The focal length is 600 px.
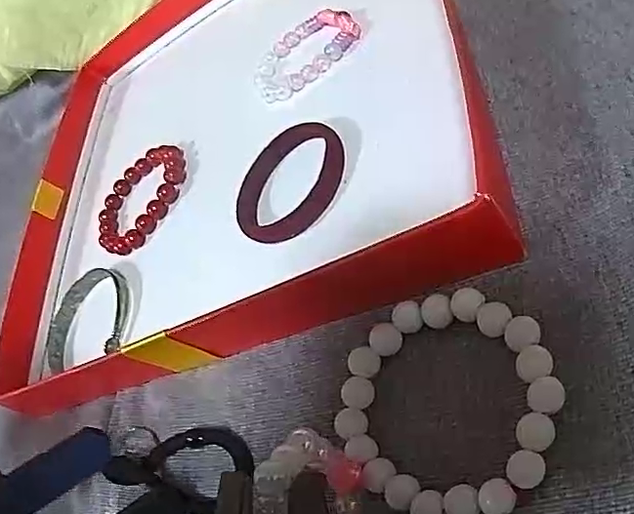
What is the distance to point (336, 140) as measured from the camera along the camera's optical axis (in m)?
0.224

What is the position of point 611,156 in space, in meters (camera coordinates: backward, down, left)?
(-0.163, -0.032, -0.088)

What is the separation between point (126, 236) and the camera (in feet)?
0.928

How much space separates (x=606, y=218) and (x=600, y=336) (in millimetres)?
35

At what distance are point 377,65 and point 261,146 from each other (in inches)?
2.43

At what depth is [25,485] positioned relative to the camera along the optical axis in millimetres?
190

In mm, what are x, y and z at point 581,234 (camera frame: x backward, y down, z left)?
(-158, -8, -74)

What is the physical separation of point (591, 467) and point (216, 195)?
192mm

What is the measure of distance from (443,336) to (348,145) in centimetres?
9.0

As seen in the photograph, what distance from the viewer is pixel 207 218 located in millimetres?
259

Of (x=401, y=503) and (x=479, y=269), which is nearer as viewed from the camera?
(x=401, y=503)

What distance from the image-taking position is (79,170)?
1.235 feet

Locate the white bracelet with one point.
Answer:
(448, 407)

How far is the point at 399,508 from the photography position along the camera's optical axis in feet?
0.483

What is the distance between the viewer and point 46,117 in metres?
0.536

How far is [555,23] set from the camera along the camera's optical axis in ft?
0.664

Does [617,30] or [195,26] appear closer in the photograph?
[617,30]

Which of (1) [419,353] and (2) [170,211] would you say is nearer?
(1) [419,353]
